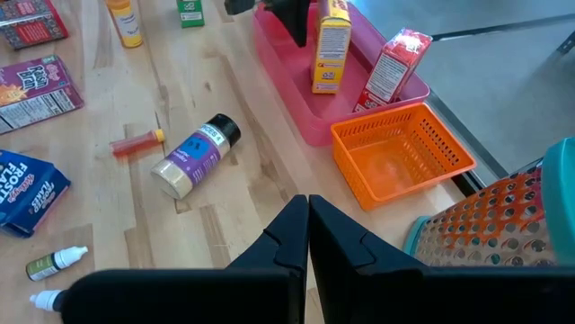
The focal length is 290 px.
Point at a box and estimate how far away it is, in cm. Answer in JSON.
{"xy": [39, 93], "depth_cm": 36.4}
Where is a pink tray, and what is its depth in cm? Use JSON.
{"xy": [334, 109], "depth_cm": 45.8}
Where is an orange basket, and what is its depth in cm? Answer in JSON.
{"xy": [398, 151], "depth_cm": 42.4}
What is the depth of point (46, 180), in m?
0.304
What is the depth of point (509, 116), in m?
1.823
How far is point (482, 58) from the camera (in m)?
2.174
